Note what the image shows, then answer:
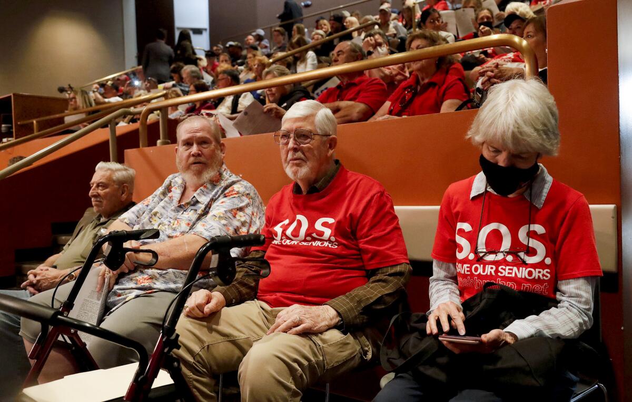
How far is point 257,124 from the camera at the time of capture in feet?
11.1

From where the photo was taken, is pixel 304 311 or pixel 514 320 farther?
pixel 304 311

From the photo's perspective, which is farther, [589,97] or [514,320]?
[589,97]

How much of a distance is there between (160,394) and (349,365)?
2.19 feet

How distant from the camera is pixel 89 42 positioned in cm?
1152

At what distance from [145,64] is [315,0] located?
164 inches

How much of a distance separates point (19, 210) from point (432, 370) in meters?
4.64

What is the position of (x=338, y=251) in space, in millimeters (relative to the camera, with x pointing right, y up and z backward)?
(83, -185, -1984)

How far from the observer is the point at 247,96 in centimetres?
530

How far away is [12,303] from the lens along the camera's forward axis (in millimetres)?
1082

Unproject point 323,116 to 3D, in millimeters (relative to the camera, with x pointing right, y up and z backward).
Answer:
(29, 346, -2203)

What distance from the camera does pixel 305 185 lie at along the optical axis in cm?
218

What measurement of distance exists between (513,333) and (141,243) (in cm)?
164

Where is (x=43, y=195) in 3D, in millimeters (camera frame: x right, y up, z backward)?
(-2595, 50, -5109)

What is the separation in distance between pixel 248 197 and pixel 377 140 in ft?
2.15

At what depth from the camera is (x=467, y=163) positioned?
2223 mm

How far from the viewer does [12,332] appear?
51.6 inches

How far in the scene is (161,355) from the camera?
1.32 m

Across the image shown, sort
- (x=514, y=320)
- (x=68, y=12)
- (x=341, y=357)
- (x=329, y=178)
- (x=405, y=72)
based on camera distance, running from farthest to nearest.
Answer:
1. (x=68, y=12)
2. (x=405, y=72)
3. (x=329, y=178)
4. (x=341, y=357)
5. (x=514, y=320)

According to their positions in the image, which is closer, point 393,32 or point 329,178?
point 329,178

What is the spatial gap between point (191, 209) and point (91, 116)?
2.63m

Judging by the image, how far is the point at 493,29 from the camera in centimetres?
560

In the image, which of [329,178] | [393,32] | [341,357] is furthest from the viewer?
[393,32]
